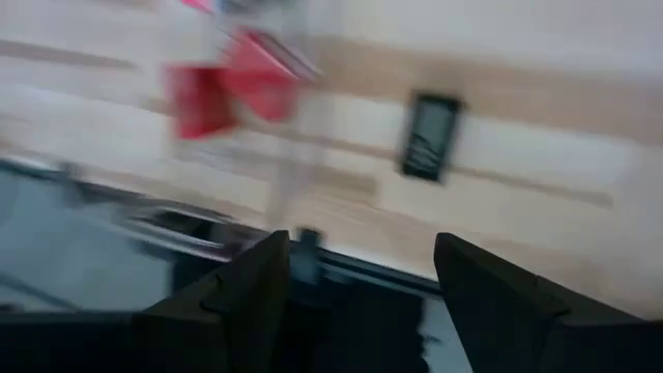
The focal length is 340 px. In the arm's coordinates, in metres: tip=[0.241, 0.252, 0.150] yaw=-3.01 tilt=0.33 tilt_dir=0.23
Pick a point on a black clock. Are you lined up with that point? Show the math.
Black clock: at (436, 109)
Going straight down, the gripper lands at: (414, 136)
Gap right in the image ≈ 0.014 m
Gap up in the image ≈ 0.020 m
Image right, in the arm's axes = (cos(yaw), sin(yaw)) = (cos(-3.01), sin(-3.01)) = (-0.991, -0.131)
Image up, in the arm's axes = (-sin(yaw), cos(yaw)) = (0.131, -0.991)
Move = gap right × image right + gap up × image up = 0.014 × (-0.991, -0.131) + 0.020 × (0.131, -0.991) = (-0.011, -0.022) m
Goal = tip + move = (0.241, 0.252) + (-0.011, -0.022) = (0.230, 0.230) m
Length of the move = √((-0.011)² + (-0.022)²) = 0.025 m
Lined up (within 0.02 m)? 0.025 ≥ 0.02, so no
